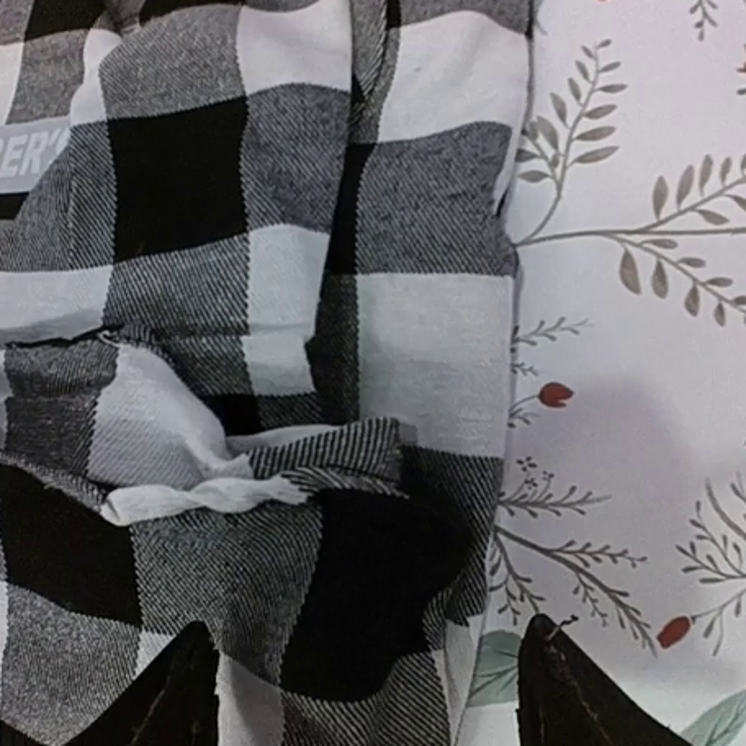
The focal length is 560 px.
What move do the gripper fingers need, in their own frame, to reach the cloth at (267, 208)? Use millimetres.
21 mm to the left / 67 mm up / 58 mm forward.
